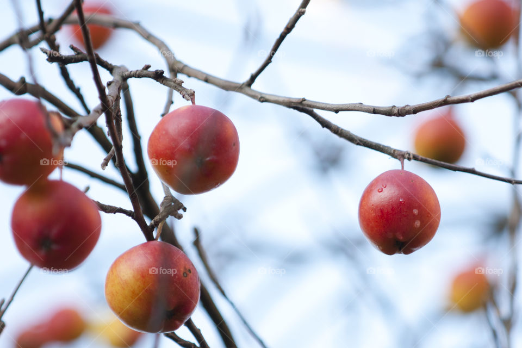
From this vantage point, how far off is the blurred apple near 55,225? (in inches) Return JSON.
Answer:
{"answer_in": 21.6}
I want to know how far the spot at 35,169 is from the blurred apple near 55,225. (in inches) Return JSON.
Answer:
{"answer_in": 1.6}
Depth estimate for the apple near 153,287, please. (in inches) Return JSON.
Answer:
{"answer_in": 23.3}
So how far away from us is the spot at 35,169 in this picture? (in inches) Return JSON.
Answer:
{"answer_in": 21.4}
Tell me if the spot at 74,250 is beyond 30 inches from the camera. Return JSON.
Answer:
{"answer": false}
